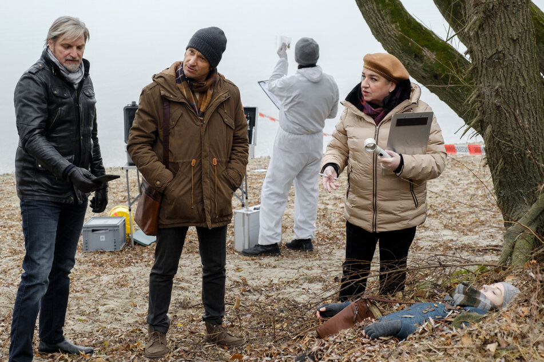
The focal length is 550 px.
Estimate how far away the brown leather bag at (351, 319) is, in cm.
302.0
